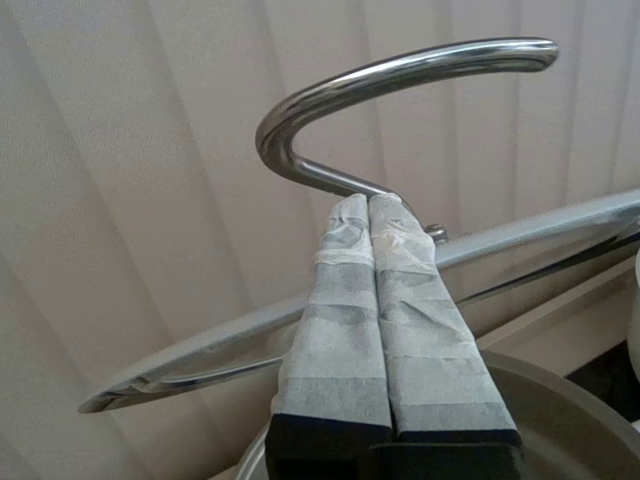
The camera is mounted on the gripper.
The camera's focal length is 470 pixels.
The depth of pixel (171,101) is 313 mm.
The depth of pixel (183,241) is 362 mm.
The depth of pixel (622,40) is 445 mm.
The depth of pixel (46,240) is 321 mm.
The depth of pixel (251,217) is 376 mm.
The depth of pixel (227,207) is 364 mm.
